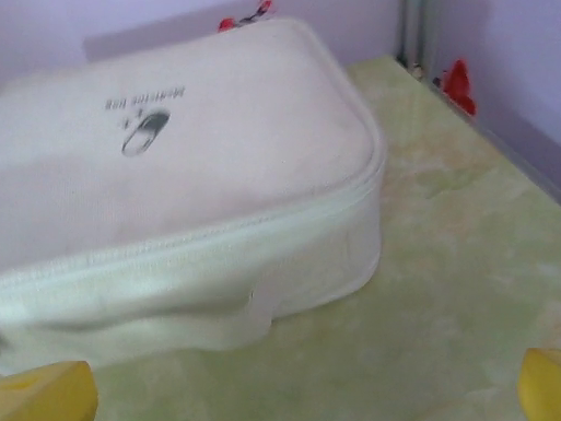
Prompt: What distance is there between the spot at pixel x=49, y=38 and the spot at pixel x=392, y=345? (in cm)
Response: 39.5 cm.

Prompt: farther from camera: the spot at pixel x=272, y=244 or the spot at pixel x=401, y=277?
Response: The spot at pixel x=401, y=277.

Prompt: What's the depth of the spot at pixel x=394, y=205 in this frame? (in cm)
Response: 31.2 cm.

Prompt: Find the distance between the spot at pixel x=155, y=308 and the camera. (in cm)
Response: 21.0 cm.

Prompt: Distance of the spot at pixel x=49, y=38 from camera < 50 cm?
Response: Yes.

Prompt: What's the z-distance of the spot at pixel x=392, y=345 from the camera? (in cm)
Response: 23.7 cm.

